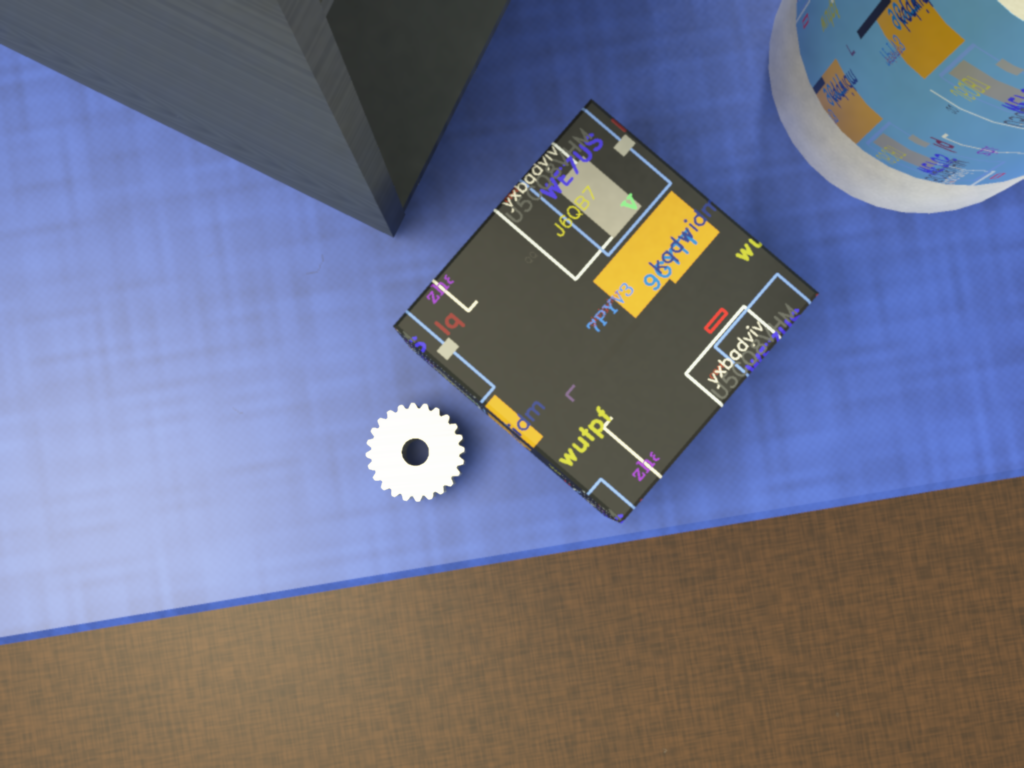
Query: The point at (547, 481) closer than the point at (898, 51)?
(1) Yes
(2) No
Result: 2
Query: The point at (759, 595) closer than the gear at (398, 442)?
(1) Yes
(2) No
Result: 2
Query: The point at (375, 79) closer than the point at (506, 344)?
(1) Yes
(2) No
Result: 2
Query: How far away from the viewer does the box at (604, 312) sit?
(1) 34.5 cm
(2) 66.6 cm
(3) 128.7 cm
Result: 1
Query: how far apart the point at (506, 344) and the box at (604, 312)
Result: 2.2 cm.
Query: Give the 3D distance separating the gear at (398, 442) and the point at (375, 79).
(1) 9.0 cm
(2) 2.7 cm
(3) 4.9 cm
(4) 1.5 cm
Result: 1
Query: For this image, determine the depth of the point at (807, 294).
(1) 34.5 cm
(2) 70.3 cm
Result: 1
